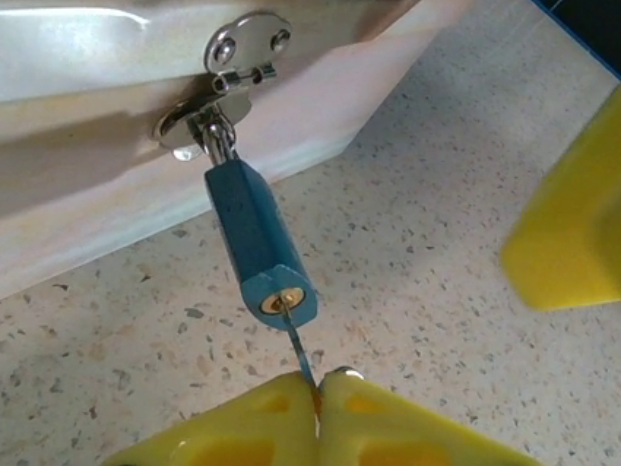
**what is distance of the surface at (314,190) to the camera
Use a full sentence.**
The estimated depth of the surface at (314,190) from the camera is 0.214 metres.

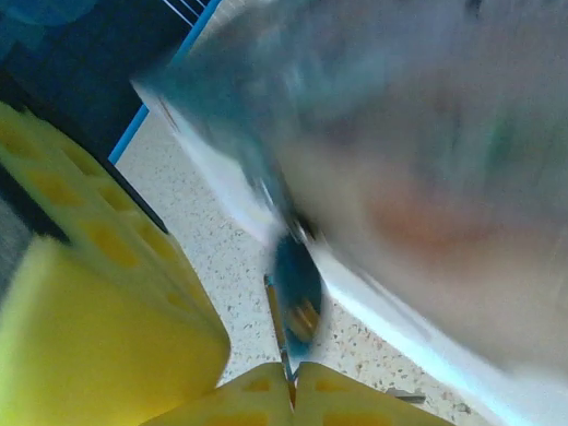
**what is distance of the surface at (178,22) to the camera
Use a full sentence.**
The estimated depth of the surface at (178,22) from the camera is 0.684 metres.

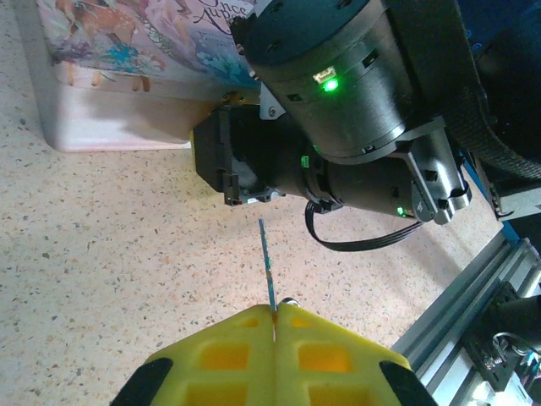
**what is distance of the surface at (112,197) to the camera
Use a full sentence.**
The estimated depth of the surface at (112,197) from the camera is 0.249 metres.

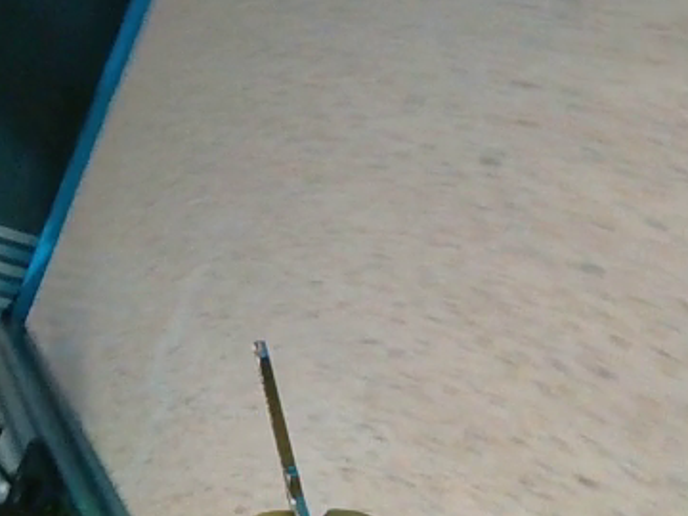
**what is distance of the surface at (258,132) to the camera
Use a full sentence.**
The estimated depth of the surface at (258,132) from the camera is 0.471 metres.

